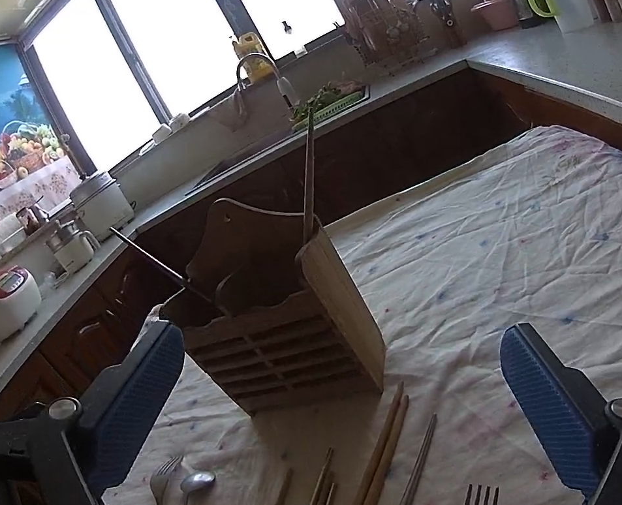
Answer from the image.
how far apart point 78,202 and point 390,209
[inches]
That's roughly 68.6 in.
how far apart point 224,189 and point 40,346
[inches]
That's roughly 33.5 in.
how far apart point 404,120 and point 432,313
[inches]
That's roughly 39.5 in.
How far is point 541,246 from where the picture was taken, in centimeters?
Looks like 34.1 cm.
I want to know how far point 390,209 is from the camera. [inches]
That's 22.7 in.
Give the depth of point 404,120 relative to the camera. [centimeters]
122.1 cm.
